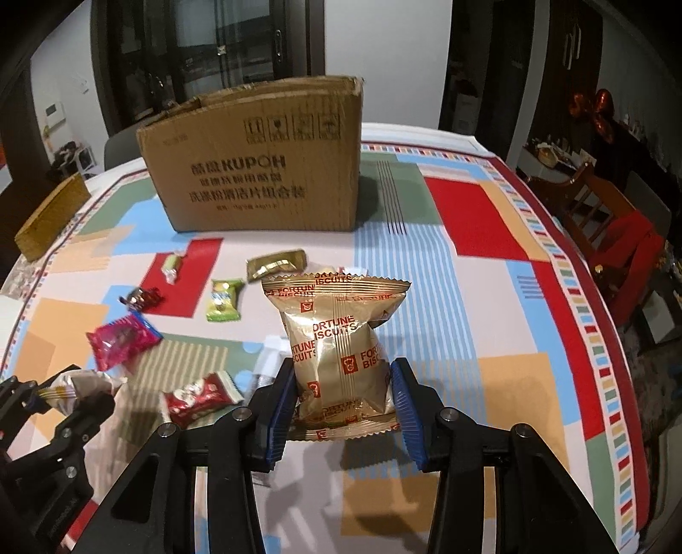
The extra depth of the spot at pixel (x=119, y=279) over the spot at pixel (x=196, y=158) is 1.5 inches.
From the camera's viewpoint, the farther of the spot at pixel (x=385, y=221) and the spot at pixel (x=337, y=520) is the spot at pixel (x=385, y=221).
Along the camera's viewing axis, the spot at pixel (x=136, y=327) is 7.1 inches out.
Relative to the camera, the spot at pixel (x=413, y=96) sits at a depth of 39.9 inches.
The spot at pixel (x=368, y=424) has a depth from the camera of 3.9 inches.
